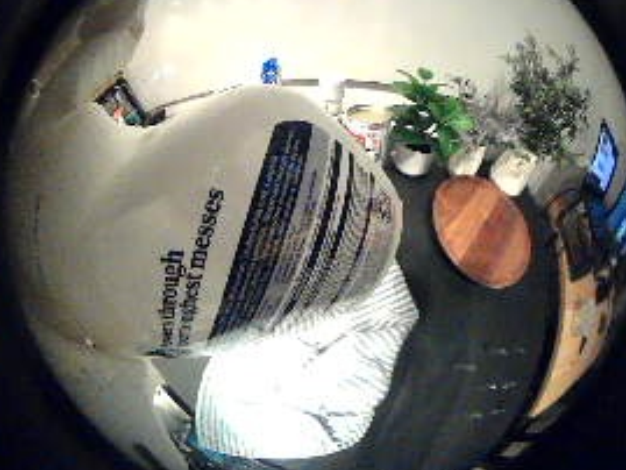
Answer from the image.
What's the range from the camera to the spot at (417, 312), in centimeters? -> 25.0 cm
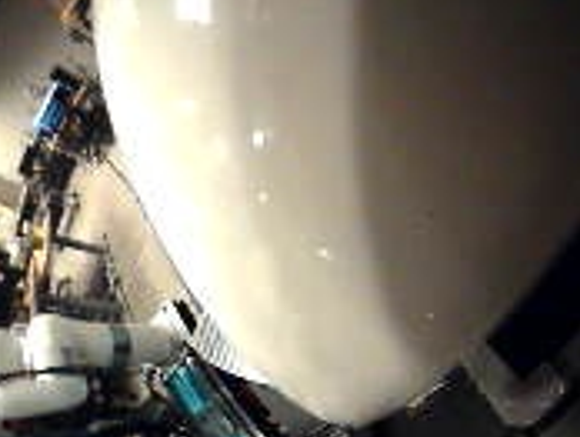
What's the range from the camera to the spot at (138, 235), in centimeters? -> 210.1 cm
